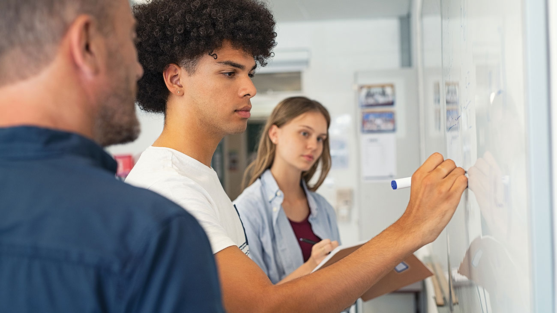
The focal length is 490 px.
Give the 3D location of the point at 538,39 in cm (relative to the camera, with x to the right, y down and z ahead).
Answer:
(28, -13, 53)

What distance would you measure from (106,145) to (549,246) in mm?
505

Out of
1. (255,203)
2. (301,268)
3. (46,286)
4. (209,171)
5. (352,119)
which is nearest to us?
(46,286)

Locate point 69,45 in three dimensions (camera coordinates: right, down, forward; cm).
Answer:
(-20, -11, 48)

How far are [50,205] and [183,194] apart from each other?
51cm

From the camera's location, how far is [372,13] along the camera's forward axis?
15.1 ft

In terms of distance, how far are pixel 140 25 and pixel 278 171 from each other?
42.6 inches

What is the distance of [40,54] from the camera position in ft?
1.56

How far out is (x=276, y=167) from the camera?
7.44 ft

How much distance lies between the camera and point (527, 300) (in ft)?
1.92

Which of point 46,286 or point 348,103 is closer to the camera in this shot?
point 46,286

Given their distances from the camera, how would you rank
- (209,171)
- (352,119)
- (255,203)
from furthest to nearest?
(352,119) → (255,203) → (209,171)

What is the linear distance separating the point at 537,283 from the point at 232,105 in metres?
0.78

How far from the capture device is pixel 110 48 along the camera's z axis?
51cm

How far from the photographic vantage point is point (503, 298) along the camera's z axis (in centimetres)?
72

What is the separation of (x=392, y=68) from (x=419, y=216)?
390cm

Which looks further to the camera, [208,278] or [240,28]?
[240,28]

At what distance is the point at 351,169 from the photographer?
4789 millimetres

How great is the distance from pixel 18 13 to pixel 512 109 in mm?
573

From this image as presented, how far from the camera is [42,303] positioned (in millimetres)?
429

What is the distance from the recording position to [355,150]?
424 cm

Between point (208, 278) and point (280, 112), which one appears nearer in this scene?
point (208, 278)

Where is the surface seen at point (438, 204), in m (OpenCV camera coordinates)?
(0.30, 0.09, 0.91)
